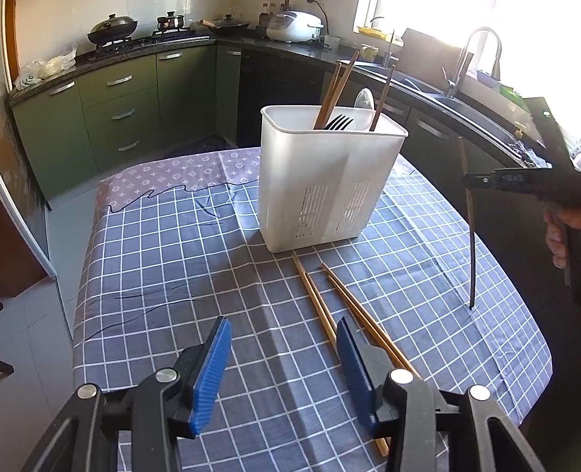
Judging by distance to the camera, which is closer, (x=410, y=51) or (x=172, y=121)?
(x=410, y=51)

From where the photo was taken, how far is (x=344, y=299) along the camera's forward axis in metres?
0.29

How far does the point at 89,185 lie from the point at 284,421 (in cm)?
180.8

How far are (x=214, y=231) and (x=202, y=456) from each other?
0.26m

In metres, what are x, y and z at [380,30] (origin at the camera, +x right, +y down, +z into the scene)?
(0.512, -1.176, 1.172)

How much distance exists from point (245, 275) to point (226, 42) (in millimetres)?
1589

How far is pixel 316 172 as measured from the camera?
0.816 ft

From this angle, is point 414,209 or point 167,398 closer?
point 167,398

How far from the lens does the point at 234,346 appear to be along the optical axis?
0.24 m

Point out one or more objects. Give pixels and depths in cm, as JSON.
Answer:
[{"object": "sink", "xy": [454, 94], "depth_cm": 99.7}, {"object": "white utensil holder", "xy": [325, 178], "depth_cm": 25.9}, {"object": "table", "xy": [178, 277], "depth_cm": 28.4}]

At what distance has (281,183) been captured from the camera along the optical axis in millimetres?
249

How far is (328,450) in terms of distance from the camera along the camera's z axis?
0.18 meters

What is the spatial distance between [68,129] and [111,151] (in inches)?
13.30

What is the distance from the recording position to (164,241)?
1.038 ft

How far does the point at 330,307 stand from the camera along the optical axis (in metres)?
0.28

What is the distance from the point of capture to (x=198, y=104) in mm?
1609

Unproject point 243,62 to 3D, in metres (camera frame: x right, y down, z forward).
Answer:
(-0.251, -0.973, 1.294)

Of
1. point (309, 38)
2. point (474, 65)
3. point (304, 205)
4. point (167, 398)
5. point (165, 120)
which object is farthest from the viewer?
point (165, 120)
